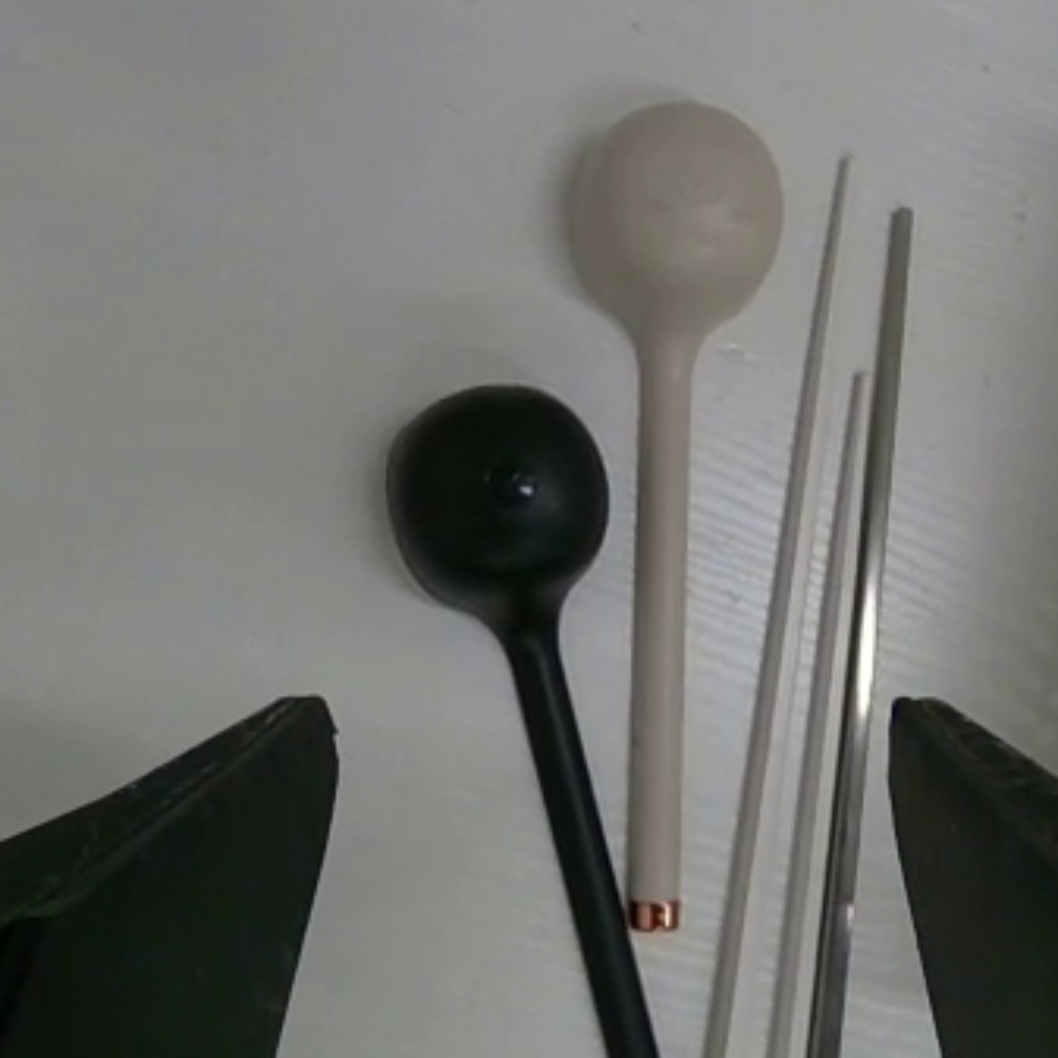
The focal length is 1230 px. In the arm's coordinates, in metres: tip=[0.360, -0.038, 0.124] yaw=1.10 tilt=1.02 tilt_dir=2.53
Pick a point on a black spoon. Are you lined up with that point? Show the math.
Black spoon: at (497, 497)
Going straight down, the gripper lands at: (506, 728)
Gap right in the picture: about -0.005 m
Gap up in the picture: about 0.045 m
Picture right, in the arm's axes = (cos(yaw), sin(yaw)) = (cos(1.10), sin(1.10)) = (0.454, 0.891)
Picture up, in the arm's axes = (-sin(yaw), cos(yaw)) = (-0.891, 0.454)
Move = gap right * picture right + gap up * picture up = -0.005 * (0.454, 0.891) + 0.045 * (-0.891, 0.454) = (-0.042, 0.016) m
Goal = tip + move = (0.360, -0.038) + (-0.042, 0.016) = (0.318, -0.022) m
Distance to move = sqrt((-0.042)^2 + 0.016^2) = 0.045 m
Lined up (within 0.02 m)? 0.045 >= 0.02, so no
